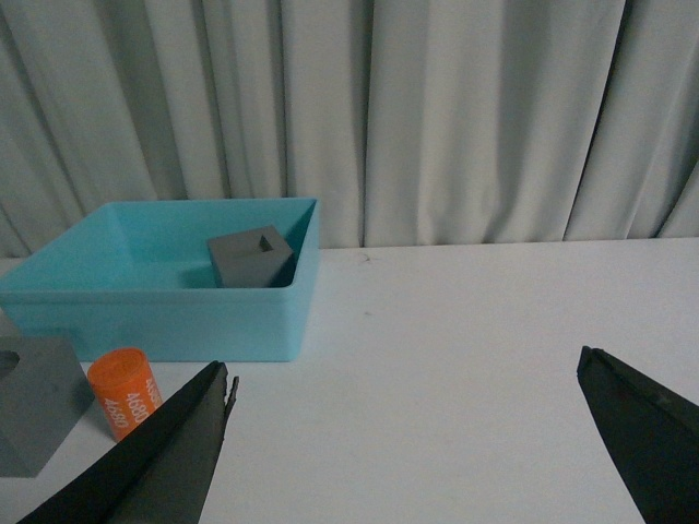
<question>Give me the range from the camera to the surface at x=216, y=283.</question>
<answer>56.9 cm</answer>
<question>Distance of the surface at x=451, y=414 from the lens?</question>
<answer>41.7 cm</answer>
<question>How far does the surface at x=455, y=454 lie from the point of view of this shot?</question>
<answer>37.9 cm</answer>
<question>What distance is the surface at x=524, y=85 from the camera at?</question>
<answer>57.3 cm</answer>
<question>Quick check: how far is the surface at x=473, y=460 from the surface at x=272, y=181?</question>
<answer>45.1 cm</answer>
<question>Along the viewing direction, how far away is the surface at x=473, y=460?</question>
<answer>37.3 cm</answer>
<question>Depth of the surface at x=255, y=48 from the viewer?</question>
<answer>53.9 cm</answer>
